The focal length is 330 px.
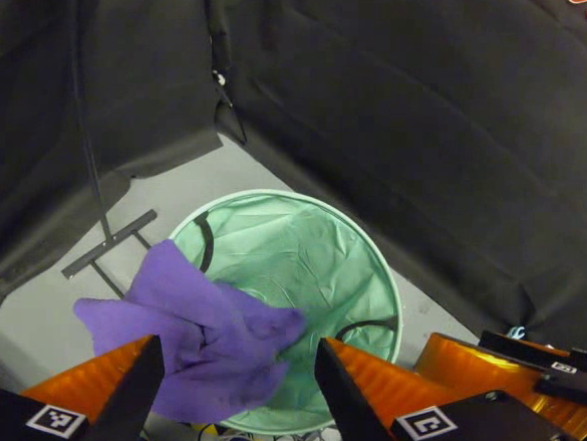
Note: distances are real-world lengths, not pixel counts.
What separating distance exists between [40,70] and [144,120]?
0.350 meters

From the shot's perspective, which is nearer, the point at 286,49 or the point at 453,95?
the point at 453,95

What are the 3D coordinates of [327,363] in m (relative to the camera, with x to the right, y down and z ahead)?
(0.019, 0.079, 0.142)

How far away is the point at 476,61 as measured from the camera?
50.2 cm

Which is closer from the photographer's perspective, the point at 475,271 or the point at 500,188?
the point at 500,188

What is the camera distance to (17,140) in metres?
0.442

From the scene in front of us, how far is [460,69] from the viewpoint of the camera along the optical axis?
1.762 ft

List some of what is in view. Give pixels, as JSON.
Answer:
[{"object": "round green hamper", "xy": [316, 254]}, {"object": "purple garment", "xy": [196, 335]}]

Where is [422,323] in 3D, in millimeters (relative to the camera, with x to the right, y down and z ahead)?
(428, 376, 932)

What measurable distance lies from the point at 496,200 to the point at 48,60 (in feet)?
3.464

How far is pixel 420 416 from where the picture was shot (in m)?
0.080

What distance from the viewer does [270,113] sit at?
87.6 centimetres

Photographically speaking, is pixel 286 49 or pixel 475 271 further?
pixel 475 271

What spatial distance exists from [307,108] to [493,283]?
825 mm

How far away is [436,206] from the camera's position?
814 mm

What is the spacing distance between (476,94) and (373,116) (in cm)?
26.5

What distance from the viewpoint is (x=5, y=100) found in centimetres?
36.3

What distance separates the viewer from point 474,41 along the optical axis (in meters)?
0.471
